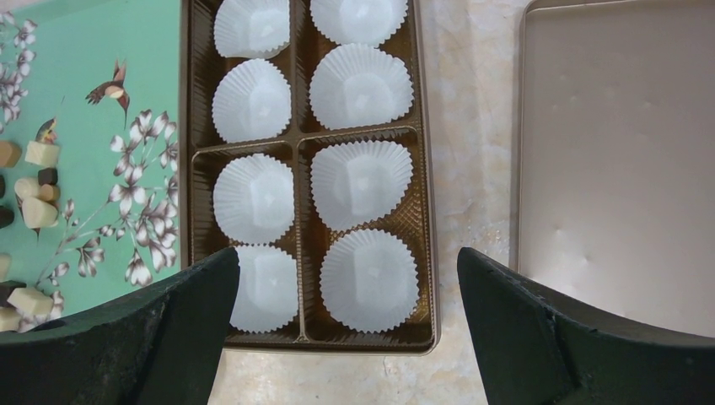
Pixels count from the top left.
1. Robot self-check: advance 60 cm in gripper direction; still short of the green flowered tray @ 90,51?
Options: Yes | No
No
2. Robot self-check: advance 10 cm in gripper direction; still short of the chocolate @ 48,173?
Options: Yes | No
Yes
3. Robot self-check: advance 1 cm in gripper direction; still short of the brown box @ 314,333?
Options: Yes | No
Yes
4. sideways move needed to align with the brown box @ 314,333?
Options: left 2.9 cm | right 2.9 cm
left 2.9 cm
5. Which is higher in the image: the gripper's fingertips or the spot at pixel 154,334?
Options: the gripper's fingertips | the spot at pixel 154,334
the gripper's fingertips
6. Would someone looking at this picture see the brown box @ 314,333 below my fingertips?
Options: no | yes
yes
